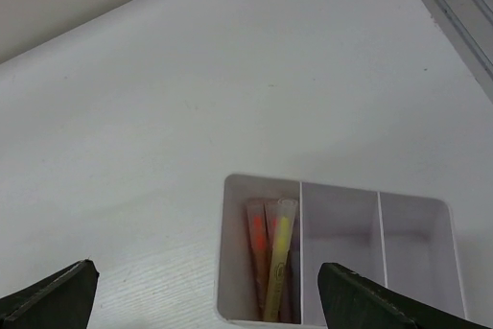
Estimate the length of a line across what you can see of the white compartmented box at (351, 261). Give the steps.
True size: about 15.7 cm
Edge pixels: (220, 250), (459, 270)
Apparent size = sqrt((459 - 220)^2 + (270 - 250)^2) = 240 px
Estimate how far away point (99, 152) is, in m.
0.464
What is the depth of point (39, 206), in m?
0.464
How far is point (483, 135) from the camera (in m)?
0.332
